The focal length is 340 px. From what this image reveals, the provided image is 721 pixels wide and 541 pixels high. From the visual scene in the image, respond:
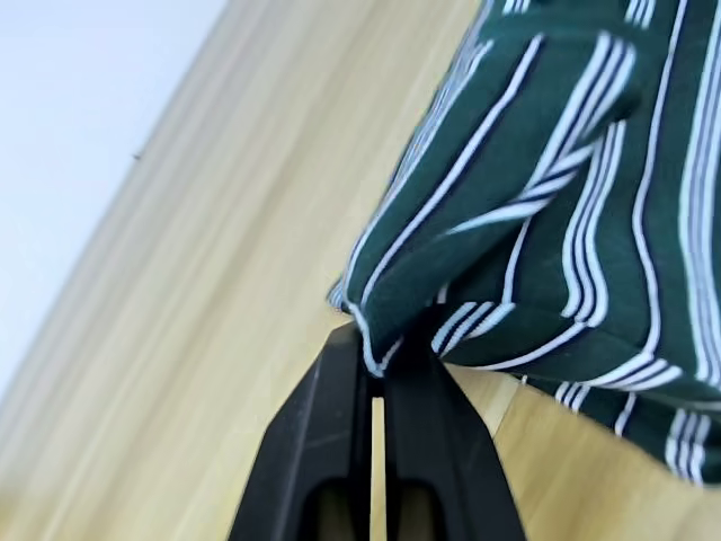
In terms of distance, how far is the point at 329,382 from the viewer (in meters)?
0.065

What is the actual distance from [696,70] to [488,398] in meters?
0.178

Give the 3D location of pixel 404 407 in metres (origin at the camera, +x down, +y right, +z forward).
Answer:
(0.021, 0.007, 0.062)

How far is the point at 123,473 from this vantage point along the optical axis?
31.1cm

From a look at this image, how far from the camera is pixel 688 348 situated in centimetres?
11.7

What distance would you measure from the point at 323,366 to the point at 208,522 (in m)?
0.237

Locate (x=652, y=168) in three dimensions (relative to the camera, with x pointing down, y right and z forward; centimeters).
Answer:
(-5.3, 12.1, 14.4)

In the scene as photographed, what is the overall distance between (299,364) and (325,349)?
0.174 metres

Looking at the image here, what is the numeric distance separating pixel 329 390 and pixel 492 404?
124 mm

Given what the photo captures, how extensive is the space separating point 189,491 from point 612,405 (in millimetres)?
276

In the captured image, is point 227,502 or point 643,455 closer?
point 643,455

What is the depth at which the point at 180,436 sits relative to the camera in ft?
0.931

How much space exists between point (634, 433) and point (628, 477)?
0.059 ft

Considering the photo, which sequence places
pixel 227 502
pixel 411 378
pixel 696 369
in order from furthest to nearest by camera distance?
pixel 227 502
pixel 696 369
pixel 411 378

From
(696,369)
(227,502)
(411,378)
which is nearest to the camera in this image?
(411,378)

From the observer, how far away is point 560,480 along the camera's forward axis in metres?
0.139

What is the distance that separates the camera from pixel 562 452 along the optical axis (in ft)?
0.464

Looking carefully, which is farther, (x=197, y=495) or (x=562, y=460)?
(x=197, y=495)

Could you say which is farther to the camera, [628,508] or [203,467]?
[203,467]

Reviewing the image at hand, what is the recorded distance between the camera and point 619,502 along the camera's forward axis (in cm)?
12.7

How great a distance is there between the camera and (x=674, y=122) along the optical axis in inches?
5.78

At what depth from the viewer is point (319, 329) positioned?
9.45 inches

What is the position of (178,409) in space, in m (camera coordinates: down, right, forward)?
(0.102, -0.164, 0.300)
